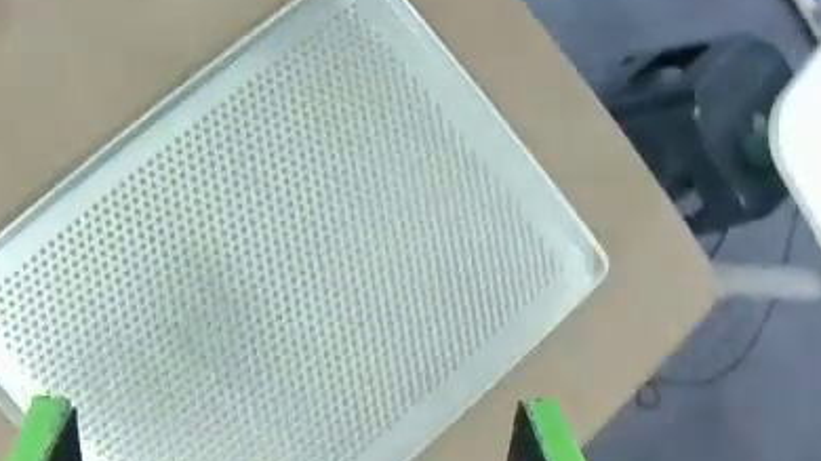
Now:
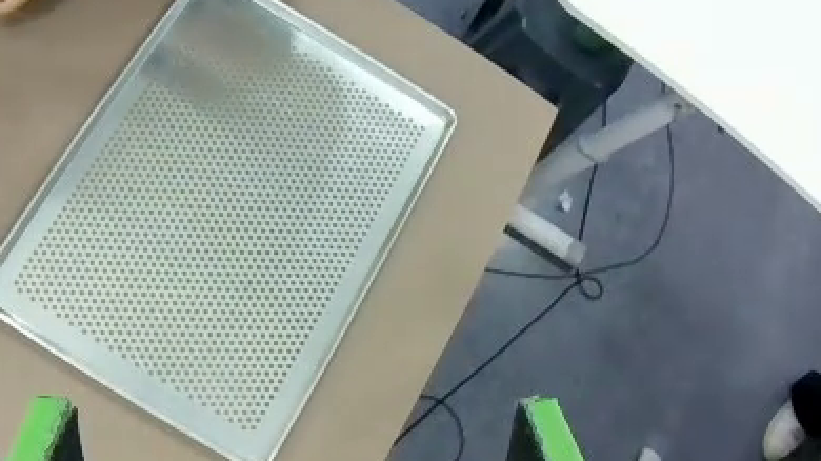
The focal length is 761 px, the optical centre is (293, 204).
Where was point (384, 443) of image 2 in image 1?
out of view
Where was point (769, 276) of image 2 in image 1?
out of view
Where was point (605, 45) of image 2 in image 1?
[771, 166]
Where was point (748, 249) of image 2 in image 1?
[814, 409]
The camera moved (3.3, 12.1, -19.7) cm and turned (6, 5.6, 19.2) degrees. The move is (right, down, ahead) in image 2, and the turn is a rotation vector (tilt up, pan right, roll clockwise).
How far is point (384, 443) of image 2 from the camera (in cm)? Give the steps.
Match in image 1: out of view, so can't triangulate
Depth by eye ~ 68.8 cm
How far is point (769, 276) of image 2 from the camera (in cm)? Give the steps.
Match in image 1: out of view, so can't triangulate
Depth by eye ~ 183.3 cm
